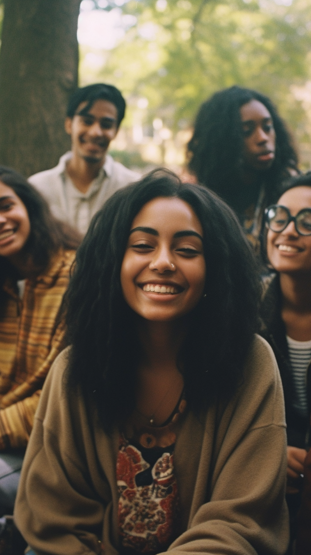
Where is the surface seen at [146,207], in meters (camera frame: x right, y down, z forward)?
(-0.03, -0.24, 1.89)

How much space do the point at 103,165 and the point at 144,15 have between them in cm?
406

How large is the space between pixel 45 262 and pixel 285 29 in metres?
6.88

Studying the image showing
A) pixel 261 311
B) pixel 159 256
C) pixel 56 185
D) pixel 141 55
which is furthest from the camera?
pixel 141 55

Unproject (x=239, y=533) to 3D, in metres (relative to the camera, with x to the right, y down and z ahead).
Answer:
(0.26, 0.78, 1.67)

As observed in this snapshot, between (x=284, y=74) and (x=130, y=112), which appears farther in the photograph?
(x=130, y=112)

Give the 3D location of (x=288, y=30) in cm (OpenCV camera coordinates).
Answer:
(196, -365, 819)

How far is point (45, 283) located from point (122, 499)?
1.26 meters

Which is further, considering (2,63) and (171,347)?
(2,63)

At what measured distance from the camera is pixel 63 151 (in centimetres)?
478

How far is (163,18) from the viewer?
732 cm

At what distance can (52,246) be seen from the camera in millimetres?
2885

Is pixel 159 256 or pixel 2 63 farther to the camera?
pixel 2 63

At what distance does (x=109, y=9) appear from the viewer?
6.29m

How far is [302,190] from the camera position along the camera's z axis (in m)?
2.69

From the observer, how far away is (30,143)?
15.4ft

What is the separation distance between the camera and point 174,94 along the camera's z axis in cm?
941

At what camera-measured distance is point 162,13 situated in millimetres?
7263

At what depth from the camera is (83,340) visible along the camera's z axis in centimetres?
197

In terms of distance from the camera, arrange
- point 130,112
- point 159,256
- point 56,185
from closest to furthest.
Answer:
point 159,256 < point 56,185 < point 130,112

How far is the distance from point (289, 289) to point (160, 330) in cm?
94

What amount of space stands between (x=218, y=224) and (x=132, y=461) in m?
0.87

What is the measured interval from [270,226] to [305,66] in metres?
7.50
